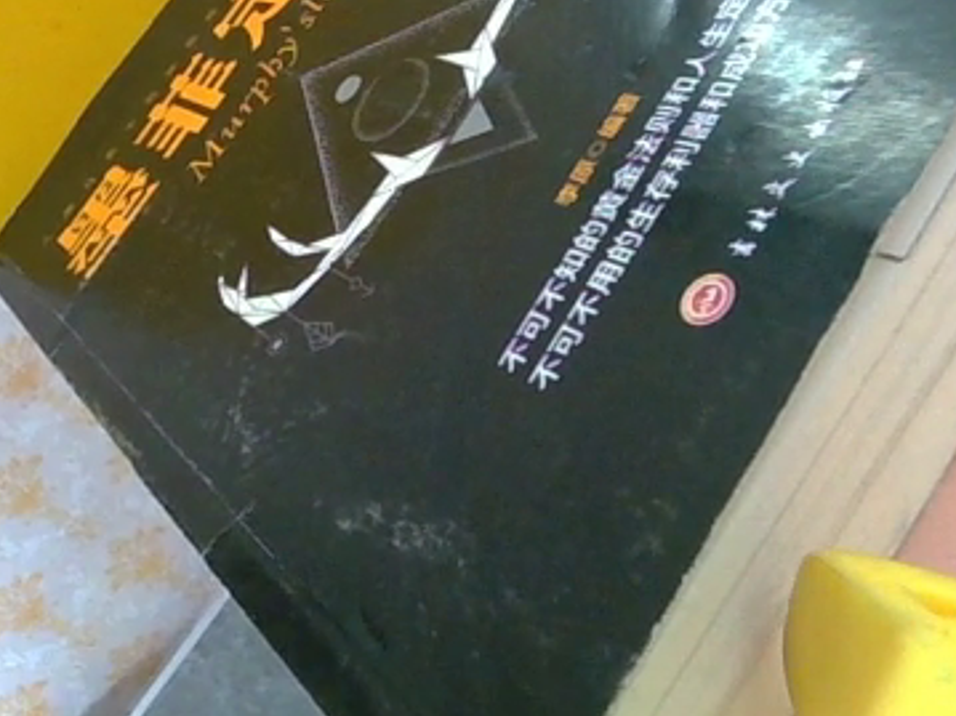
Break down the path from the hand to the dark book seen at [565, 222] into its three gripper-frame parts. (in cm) right: 2.3 cm, up: 1.6 cm and forward: 4.3 cm
